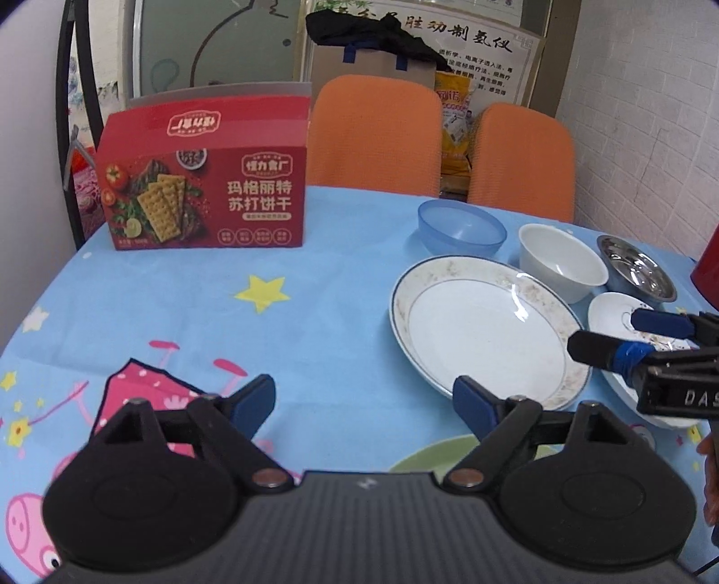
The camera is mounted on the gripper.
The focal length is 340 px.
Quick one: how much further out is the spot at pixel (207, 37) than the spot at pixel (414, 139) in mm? 144 millimeters
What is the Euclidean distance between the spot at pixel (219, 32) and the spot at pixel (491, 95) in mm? 1138 millimeters
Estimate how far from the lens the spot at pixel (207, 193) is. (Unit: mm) 280 millimeters
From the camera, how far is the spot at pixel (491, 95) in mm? 1111 millimeters
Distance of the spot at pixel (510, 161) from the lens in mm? 840 millimeters
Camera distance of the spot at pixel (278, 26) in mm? 935 millimeters
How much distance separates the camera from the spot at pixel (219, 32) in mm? 916 millimeters
